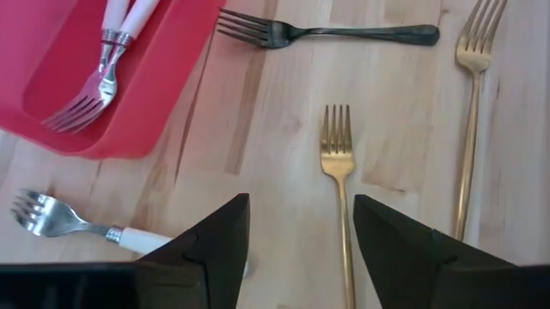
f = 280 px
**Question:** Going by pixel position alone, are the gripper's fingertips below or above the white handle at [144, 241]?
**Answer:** above

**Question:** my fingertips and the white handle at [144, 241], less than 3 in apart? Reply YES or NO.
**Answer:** NO

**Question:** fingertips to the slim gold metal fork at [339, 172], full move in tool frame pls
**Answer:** right by 1.3 in, down by 0.9 in, forward by 3.5 in

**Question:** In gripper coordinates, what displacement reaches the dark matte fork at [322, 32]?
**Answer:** right by 1.0 in, up by 2.9 in, forward by 5.7 in

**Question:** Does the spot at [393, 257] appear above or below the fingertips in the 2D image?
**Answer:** below

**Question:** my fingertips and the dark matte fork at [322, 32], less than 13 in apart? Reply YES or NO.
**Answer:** YES

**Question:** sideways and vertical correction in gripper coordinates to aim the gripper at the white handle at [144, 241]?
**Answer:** left by 3.8 in, down by 2.3 in

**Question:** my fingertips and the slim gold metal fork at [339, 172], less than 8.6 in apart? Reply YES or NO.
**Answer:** YES

